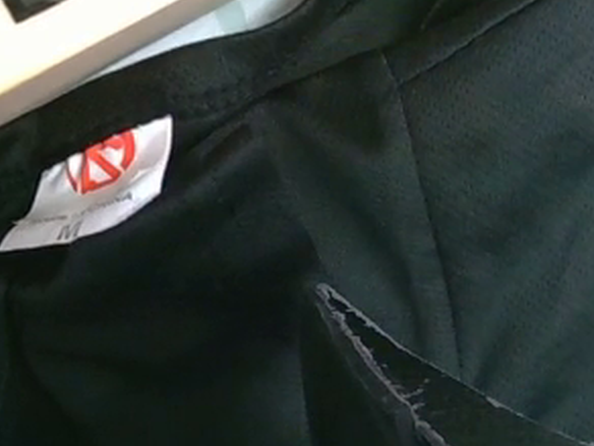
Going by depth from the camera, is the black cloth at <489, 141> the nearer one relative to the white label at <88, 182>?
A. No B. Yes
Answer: A
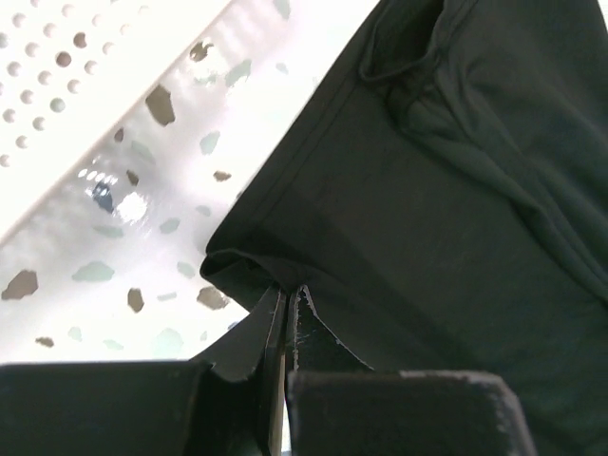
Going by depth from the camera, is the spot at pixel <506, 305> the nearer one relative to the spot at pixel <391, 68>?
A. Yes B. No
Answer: B
